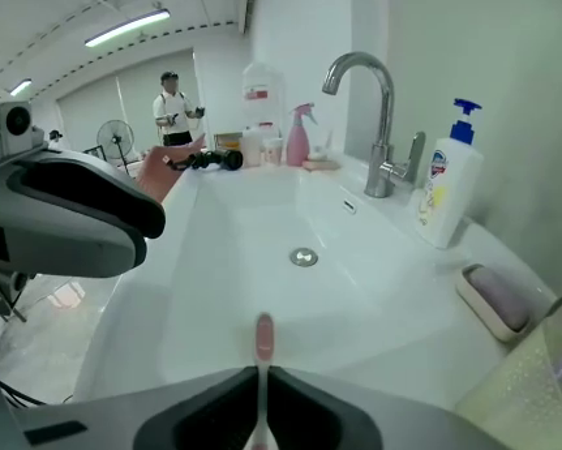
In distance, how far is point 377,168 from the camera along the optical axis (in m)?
0.393

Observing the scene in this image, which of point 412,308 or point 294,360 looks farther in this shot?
point 294,360

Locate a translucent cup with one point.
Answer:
[533,391]

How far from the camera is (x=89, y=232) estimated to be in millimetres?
60

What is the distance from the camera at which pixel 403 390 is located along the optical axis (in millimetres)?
112

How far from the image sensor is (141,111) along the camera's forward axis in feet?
12.034

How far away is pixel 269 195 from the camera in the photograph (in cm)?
67.3

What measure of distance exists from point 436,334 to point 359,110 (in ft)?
2.092

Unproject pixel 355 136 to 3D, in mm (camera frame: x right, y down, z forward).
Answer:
(239, -292, 625)

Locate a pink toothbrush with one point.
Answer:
(261, 355)

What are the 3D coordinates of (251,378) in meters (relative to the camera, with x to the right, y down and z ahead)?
(-0.014, 0.076, 0.078)

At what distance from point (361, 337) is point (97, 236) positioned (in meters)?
0.340

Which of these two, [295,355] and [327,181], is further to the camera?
[327,181]

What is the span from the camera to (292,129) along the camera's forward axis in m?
0.681

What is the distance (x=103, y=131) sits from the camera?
10.296 ft

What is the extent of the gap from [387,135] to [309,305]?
14.17 inches

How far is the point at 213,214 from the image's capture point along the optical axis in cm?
53.4

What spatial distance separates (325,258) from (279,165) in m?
0.412

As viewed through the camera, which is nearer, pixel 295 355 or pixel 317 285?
pixel 295 355

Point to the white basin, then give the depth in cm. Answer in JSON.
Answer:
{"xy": [232, 282], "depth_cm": 37.9}
